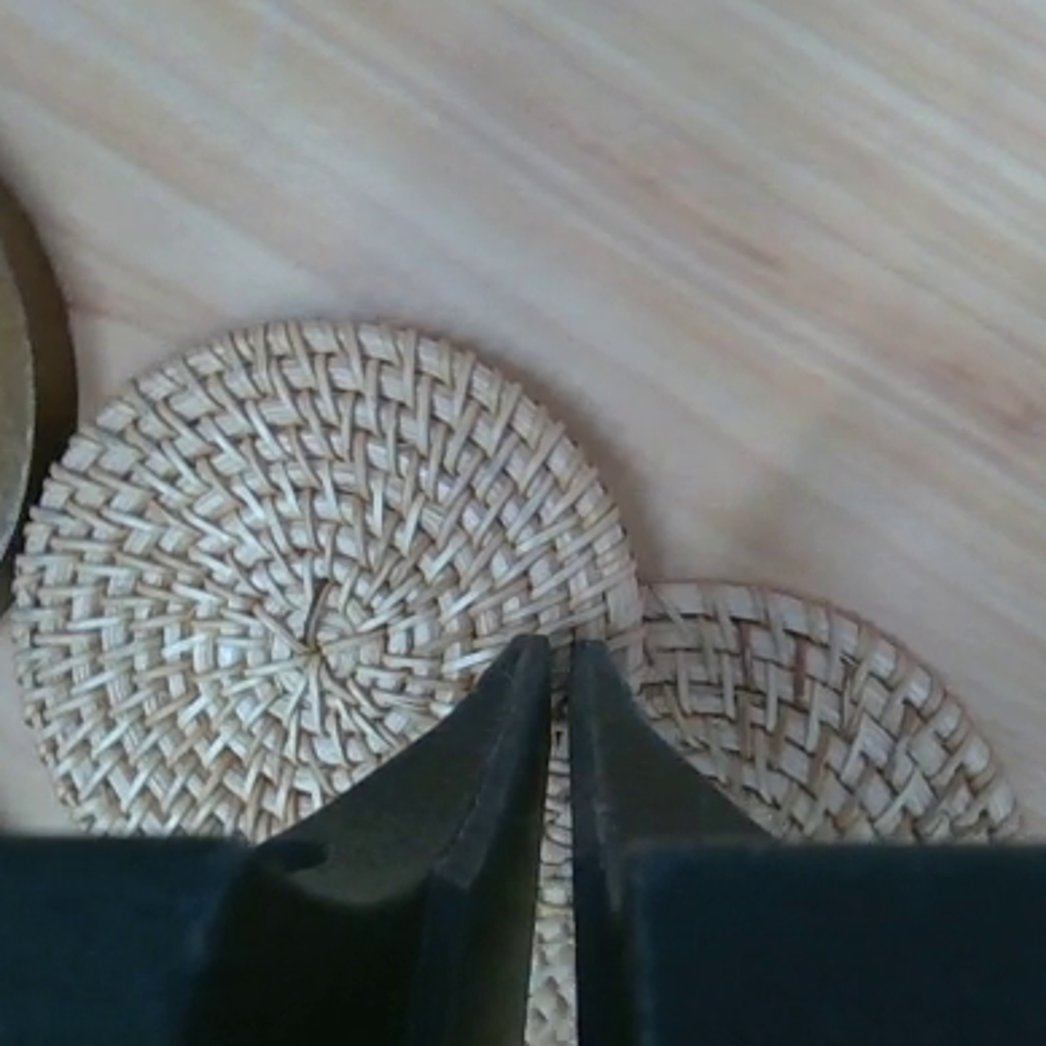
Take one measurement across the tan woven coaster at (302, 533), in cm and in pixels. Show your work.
Actual size ≈ 9.8 cm
Edge pixels: (24, 694), (563, 430)
Size in pixels = √((563 - 24)² + (694 - 430)²) = 600 px
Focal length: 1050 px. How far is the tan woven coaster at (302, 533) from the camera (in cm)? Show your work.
Depth = focal length · actual size / size in pixels = 1050 · 9.8 / 600 = 17.1 cm
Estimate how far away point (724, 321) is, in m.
0.156
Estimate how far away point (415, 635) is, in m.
0.161
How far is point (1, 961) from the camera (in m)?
0.032
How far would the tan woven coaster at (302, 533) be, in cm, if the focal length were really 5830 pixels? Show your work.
Depth = focal length · actual size / size in pixels = 5830 · 9.8 / 600 = 95.2 cm
